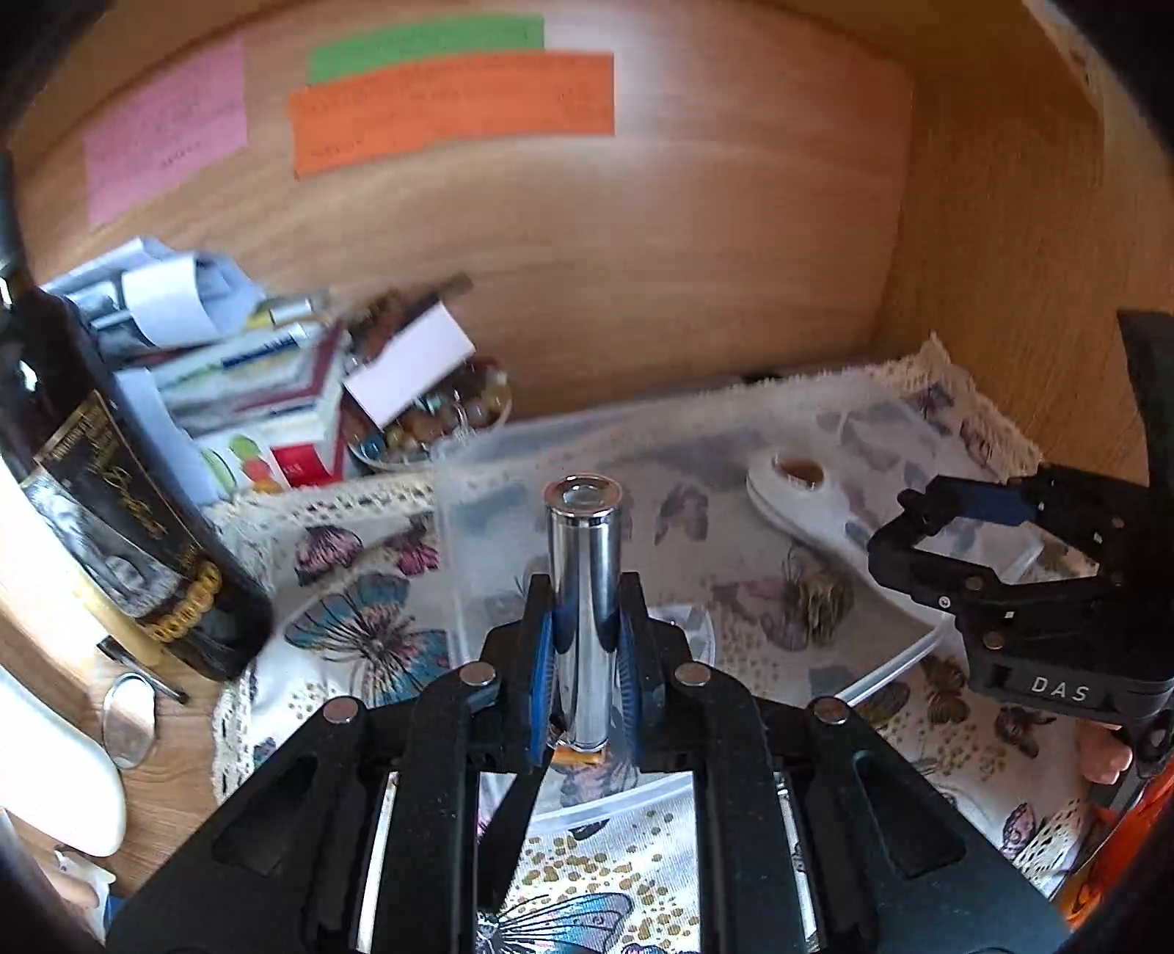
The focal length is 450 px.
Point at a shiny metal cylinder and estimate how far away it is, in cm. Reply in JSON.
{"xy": [580, 501], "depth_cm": 9.6}
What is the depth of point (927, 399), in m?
0.333
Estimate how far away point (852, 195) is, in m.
0.300
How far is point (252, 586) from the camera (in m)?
0.194
